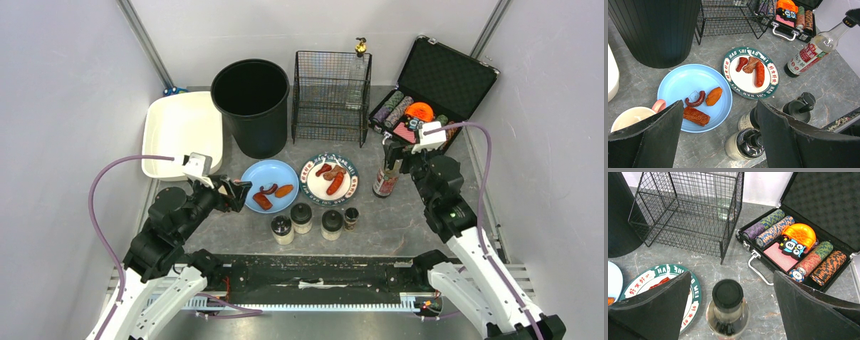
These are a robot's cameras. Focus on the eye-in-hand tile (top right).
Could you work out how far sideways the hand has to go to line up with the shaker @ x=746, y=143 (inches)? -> right by 2.0 in
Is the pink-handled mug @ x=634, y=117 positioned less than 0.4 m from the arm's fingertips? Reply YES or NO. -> YES
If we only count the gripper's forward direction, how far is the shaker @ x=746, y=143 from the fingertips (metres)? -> 0.018 m
